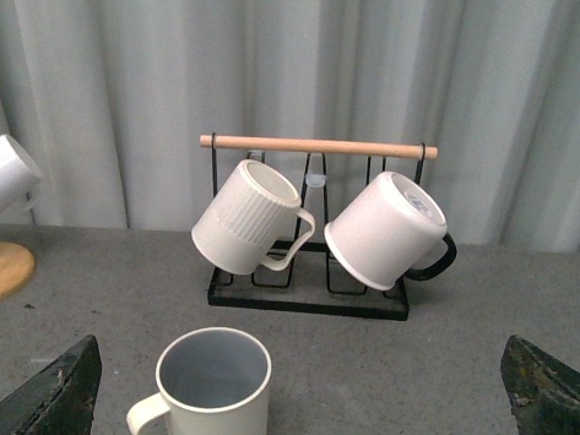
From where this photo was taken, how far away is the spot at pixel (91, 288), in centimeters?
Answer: Around 56.7 cm.
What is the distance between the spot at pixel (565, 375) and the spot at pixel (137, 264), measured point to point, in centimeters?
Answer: Approximately 58.7 cm.
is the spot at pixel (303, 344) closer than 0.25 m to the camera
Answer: no
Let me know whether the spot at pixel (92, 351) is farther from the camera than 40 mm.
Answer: yes
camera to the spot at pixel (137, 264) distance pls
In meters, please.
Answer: 0.619 m or so.
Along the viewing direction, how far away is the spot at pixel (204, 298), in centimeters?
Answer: Somewhere near 56.2 cm.
